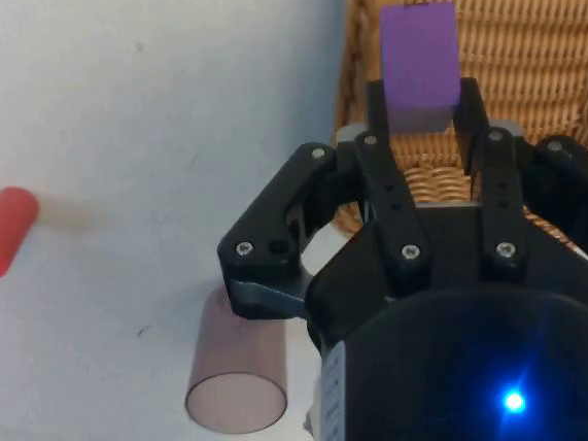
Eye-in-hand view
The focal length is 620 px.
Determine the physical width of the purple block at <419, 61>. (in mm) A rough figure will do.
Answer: 26
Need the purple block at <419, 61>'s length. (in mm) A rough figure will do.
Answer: 44
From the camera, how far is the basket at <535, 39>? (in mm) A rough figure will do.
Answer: 378
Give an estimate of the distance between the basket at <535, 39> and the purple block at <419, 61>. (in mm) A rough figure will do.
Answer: 196
